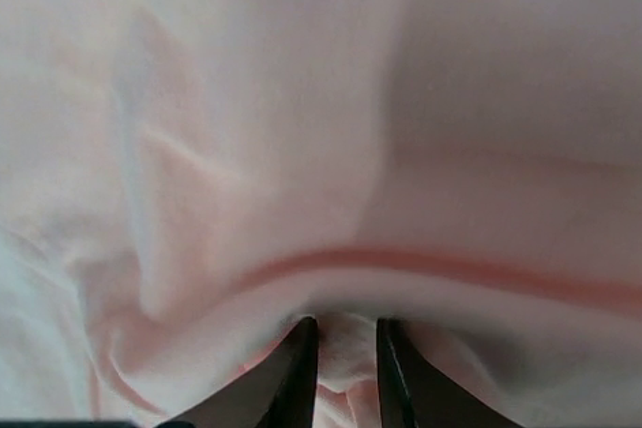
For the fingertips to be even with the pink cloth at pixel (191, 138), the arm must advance 0.05 m.
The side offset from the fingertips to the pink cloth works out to 0.05 m left.
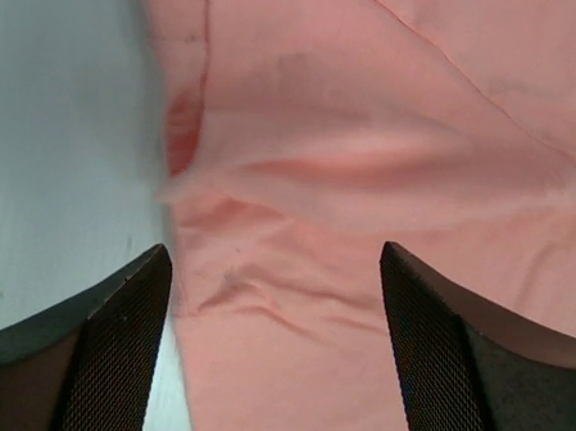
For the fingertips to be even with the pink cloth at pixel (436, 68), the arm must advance 0.12 m.
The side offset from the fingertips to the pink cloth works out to 0.08 m right.
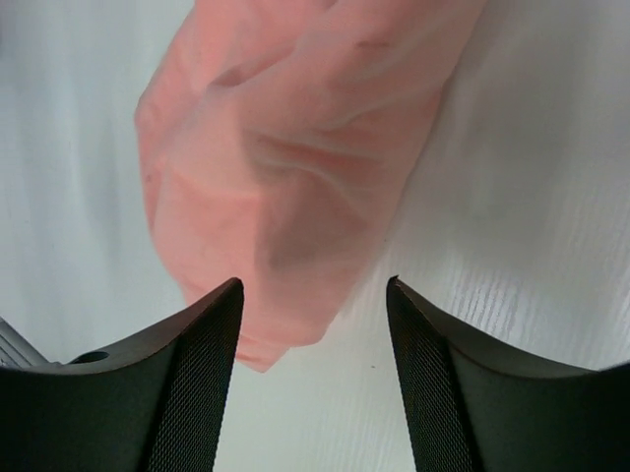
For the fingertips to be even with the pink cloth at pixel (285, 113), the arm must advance 0.04 m.
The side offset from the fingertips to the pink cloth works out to 0.01 m left.
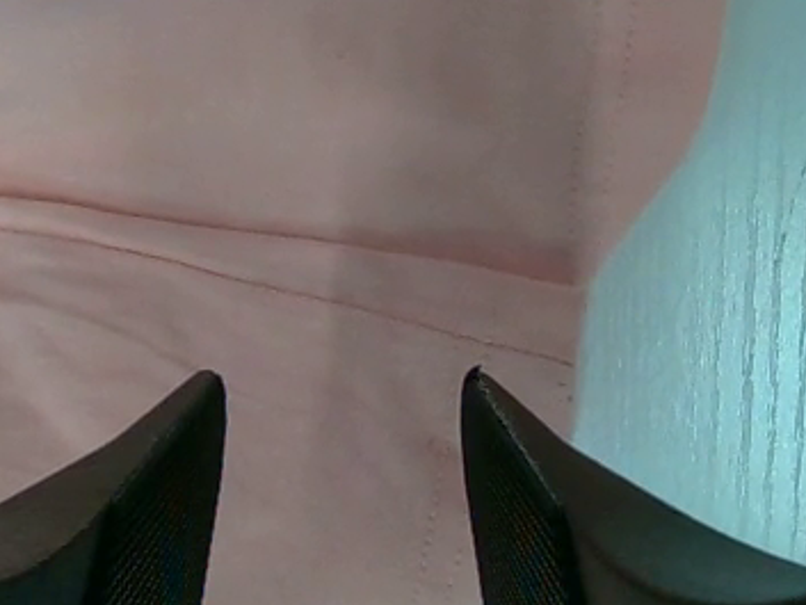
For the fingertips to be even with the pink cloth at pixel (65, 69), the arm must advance 0.09 m.
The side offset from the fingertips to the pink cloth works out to 0.06 m left.
